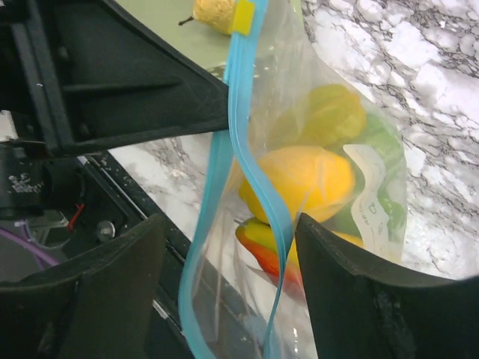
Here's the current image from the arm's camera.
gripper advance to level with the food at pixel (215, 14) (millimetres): 283
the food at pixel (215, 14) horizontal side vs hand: left
